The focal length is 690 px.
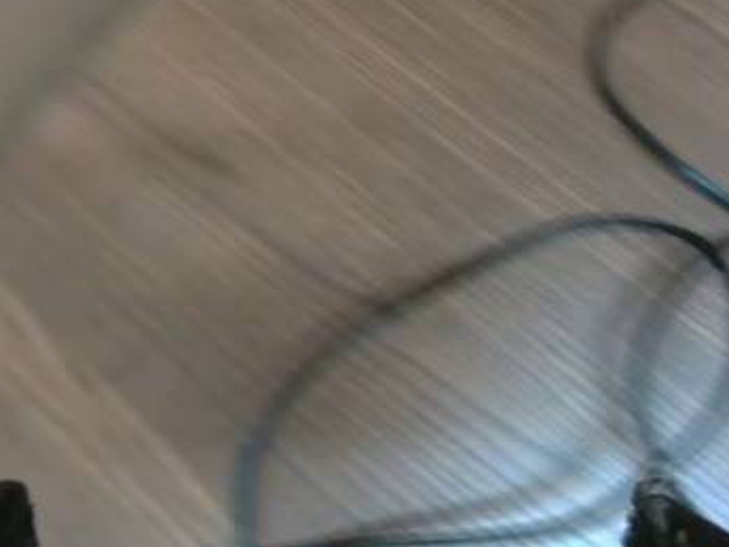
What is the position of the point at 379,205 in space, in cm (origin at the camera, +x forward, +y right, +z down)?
(33.8, 0.7, -3.3)

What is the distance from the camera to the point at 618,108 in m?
0.34

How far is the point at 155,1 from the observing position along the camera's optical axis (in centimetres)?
36.4

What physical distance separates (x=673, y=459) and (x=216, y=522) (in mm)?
210

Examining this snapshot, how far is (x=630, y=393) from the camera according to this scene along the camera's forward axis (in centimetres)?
31.6

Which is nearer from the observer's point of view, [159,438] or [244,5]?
[159,438]

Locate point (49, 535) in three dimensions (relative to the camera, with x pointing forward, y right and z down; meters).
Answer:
(0.321, -0.152, 0.126)

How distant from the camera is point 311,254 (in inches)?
13.22

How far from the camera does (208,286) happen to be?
337 mm

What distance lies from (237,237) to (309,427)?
99mm

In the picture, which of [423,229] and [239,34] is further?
[239,34]

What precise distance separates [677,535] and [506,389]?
239mm

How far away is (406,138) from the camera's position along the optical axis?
1.123 ft

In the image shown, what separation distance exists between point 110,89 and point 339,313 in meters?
0.17

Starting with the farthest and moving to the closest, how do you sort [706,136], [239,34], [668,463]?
[239,34] > [706,136] > [668,463]

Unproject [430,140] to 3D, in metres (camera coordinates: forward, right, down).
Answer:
(0.341, 0.032, -0.066)

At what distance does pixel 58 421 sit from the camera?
33.1cm

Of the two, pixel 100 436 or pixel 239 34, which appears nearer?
pixel 100 436

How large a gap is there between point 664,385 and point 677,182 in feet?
0.31

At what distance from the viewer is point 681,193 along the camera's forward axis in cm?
32.9

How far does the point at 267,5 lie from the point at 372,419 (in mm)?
219

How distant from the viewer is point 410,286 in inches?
12.99

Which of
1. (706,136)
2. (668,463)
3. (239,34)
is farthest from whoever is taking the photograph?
(239,34)
